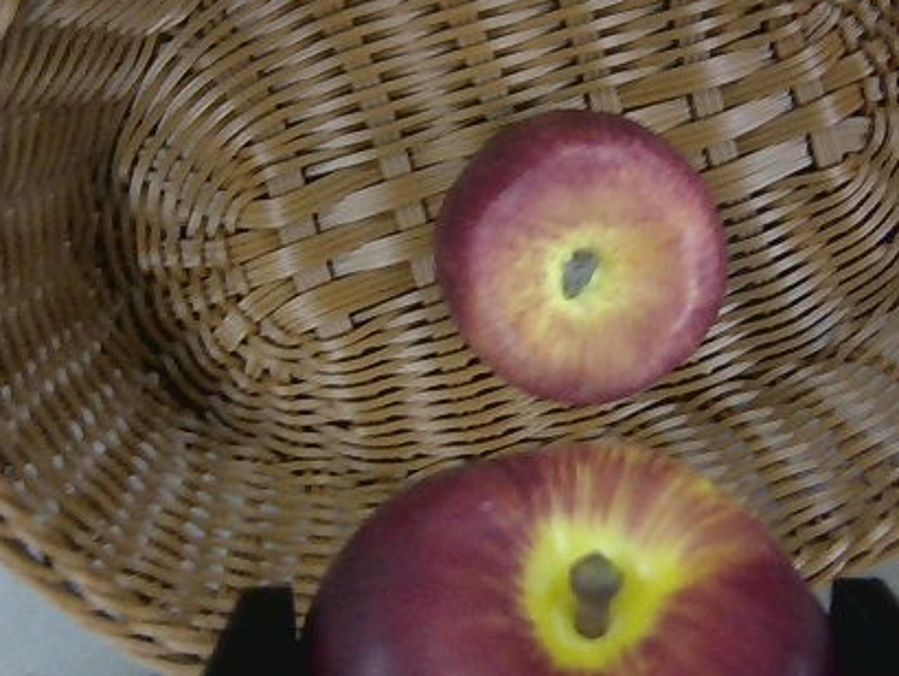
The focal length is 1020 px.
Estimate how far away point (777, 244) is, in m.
0.323
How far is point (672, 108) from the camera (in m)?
0.310
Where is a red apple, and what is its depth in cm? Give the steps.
Pixel: (577, 233)
Edges: (477, 154), (683, 360)
Span in pixels = sqrt((683 - 477)**2 + (360 - 154)**2) = 291 px
Real span ~ 7.3 cm
Distance from the camera = focal length * real span / span in pixels = 1020 * 7.3 / 291 = 25.6 cm
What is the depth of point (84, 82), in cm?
27.2
